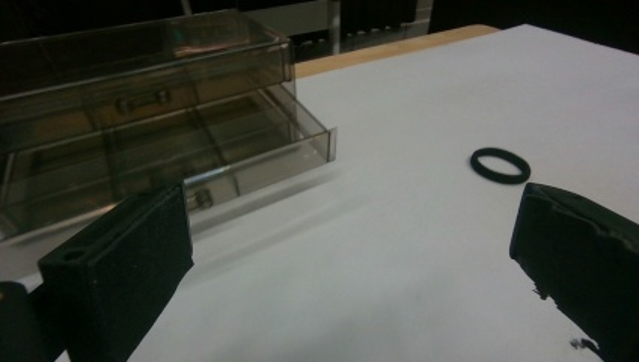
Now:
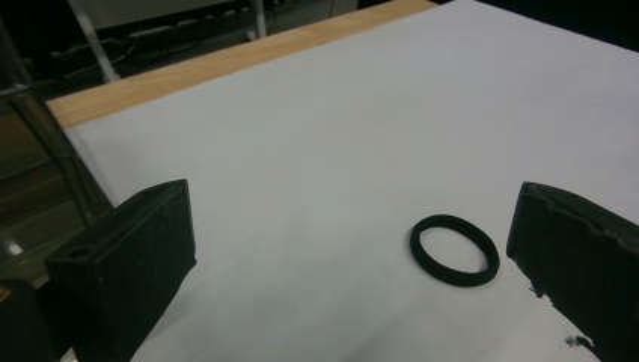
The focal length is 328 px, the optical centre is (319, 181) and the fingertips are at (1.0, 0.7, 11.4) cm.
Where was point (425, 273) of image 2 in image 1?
[479, 174]
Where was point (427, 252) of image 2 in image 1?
[481, 165]
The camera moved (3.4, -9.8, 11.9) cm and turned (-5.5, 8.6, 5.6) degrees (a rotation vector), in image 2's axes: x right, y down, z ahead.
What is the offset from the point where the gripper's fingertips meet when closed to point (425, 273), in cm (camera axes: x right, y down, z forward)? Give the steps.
Same point in image 1: (479, 174)
Lens distortion: small
Without the rotation = (479, 174) rotated by (5.5, -8.6, -5.6) degrees = (420, 131)
Disparity in y = 131 − 273 = -142 px
Pixels from centre = 131 − 181 = -50 px
Depth = (focal length × move down − pixels from centre × move ahead) / disparity = (328 × (-9.8) − (-50) × 11.9) / (-142) = (-3214.4 − (-595)) / (-142) = -2619.4 / (-142) = 18.4 cm
Right of the camera = (x − centre x) × depth / focal length = (425 − 319) × 18.4 / 328 = 5.9 cm
Down from the camera = (y − centre y) × depth / focal length = (273 − 181) × 18.4 / 328 = 5.2 cm
Offset = (right, down, depth) − fingertips = (5.9, 5.2, 18.4) − (1.0, 0.7, 11.4) = (4.9, 4.5, 7.0) cm
Between the fingers? no
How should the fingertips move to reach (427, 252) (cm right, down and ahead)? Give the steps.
Same point in image 1: (481, 165)
Lens distortion: small
Without the rotation = (481, 165) rotated by (5.5, -8.6, -5.6) degrees = (421, 122)
Disparity in y = 122 − 252 = -130 px
Pixels from centre = 122 − 181 = -59 px
Depth = (focal length × move down − pixels from centre × move ahead) / disparity = (328 × (-9.8) − (-59) × 11.9) / (-130) = (-3214.4 − (-702.1)) / (-130) = -2512.3 / (-130) = 19.3 cm
Right of the camera = (x − centre x) × depth / focal length = (427 − 319) × 19.3 / 328 = 6.4 cm
Down from the camera = (y − centre y) × depth / focal length = (252 − 181) × 19.3 / 328 = 4.2 cm
Offset = (right, down, depth) − fingertips = (6.4, 4.2, 19.3) − (1.0, 0.7, 11.4) = (5.4, 3.5, 7.9) cm
Between the fingers? no
